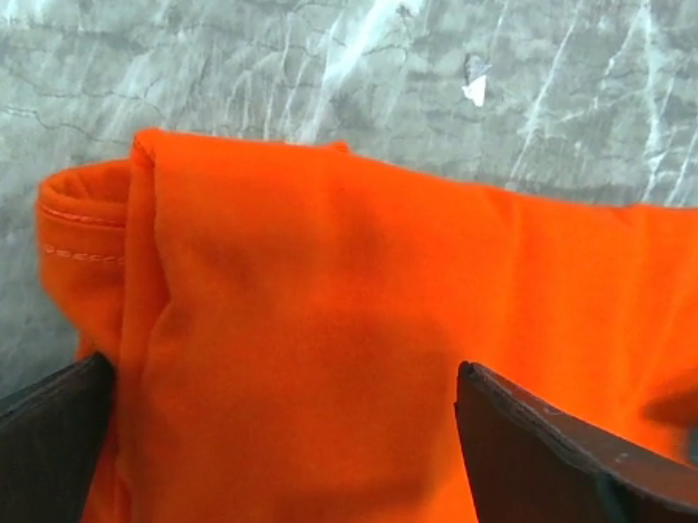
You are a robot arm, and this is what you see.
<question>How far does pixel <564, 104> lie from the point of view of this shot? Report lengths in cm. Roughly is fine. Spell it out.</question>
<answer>twenty-two centimetres</answer>
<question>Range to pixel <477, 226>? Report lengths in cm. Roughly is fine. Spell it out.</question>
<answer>seventeen centimetres</answer>
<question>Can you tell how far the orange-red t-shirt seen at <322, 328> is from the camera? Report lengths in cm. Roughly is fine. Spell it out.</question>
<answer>fifteen centimetres</answer>
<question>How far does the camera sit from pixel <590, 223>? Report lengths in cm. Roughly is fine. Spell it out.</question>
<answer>nineteen centimetres</answer>
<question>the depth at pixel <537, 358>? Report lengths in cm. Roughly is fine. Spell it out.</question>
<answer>eighteen centimetres</answer>
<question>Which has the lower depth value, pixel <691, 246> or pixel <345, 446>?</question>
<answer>pixel <345, 446></answer>
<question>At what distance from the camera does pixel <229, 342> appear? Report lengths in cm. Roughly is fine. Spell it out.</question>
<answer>thirteen centimetres</answer>
